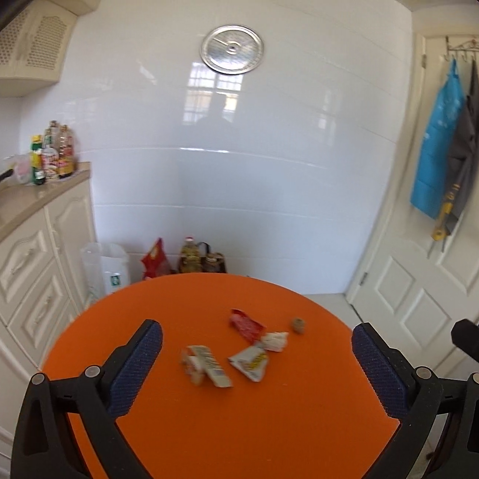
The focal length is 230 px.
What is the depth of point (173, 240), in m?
1.313
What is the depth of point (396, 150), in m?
1.079
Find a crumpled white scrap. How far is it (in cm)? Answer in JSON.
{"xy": [275, 340], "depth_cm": 42.0}
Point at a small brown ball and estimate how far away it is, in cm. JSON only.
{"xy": [297, 324], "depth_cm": 46.8}
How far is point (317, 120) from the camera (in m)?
1.015
